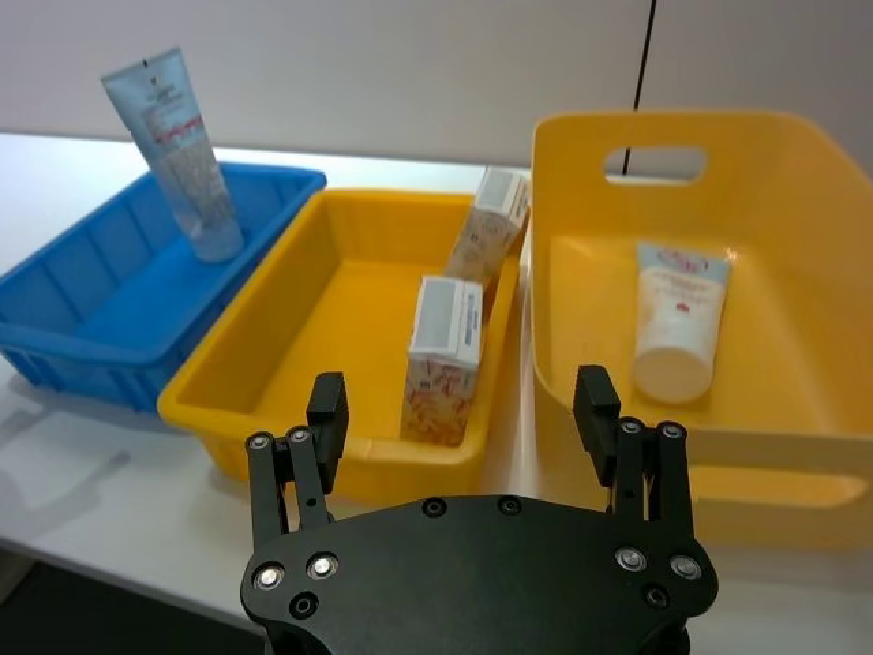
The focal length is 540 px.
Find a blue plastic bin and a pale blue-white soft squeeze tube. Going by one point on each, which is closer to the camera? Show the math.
Blue plastic bin: pixel (104, 313), depth ≈ 44.0 cm
Pale blue-white soft squeeze tube: pixel (153, 98), depth ≈ 37.9 cm
Comparison: 37.9 < 44.0
Answer: pale blue-white soft squeeze tube
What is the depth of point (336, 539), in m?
0.115
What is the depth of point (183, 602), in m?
0.282
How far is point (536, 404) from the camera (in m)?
0.228
